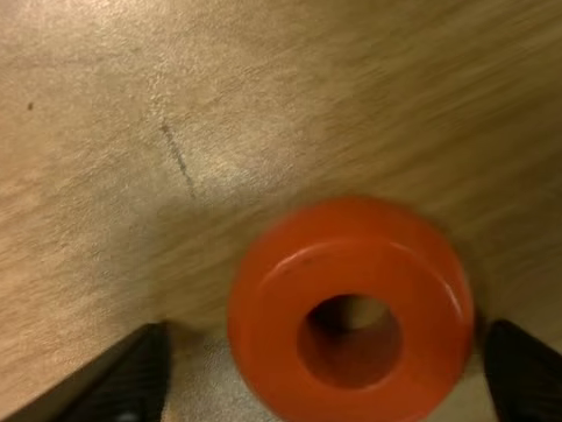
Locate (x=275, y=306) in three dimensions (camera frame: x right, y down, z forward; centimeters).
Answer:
(-0.1, 1.5, 7.5)

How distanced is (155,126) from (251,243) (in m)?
0.029

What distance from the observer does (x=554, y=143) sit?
8.3 centimetres

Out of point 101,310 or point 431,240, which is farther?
point 101,310

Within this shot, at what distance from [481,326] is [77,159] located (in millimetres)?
89

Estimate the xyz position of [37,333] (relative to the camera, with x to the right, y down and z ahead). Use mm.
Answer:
(-51, 26, 102)

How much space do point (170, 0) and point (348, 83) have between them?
0.117ft

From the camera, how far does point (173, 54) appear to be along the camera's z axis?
0.278ft

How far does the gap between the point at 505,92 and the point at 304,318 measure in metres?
0.056

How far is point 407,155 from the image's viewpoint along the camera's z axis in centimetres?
8.6

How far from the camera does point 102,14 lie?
0.084 meters

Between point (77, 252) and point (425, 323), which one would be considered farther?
point (77, 252)

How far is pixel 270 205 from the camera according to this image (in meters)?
0.091

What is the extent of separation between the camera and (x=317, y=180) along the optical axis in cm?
8.9

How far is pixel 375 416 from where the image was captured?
0.259 feet

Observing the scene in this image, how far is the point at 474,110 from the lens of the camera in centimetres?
8.3
